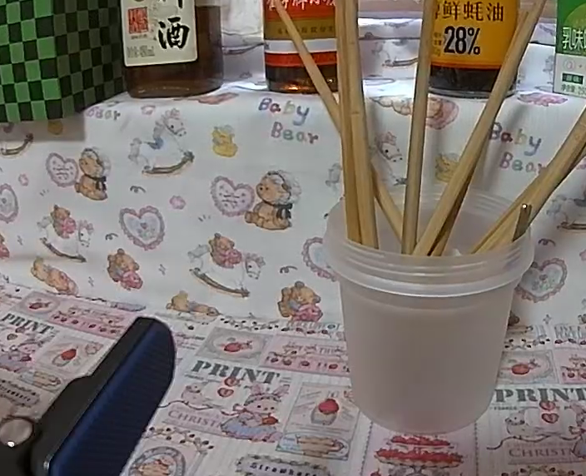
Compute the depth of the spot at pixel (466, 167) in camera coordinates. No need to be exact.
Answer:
231 millimeters
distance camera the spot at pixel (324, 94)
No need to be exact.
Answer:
252 millimeters
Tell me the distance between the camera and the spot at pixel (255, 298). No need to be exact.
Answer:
341 millimeters
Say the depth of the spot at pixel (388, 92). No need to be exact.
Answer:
285 millimeters
